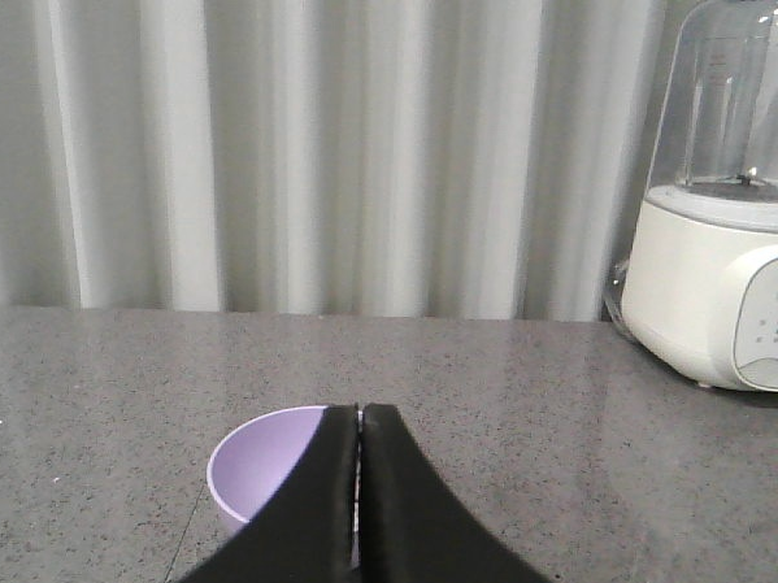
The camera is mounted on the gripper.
Camera distance of the lavender bowl at (260, 474) (millimeters)? Roughly is fine. Digits only.
Answer:
440
Please state the horizontal and vertical adjustment that aligns the gripper's axis with the lavender bowl at (260, 474). Answer in millimeters. Roughly is fine.
Answer:
left 67, then down 204
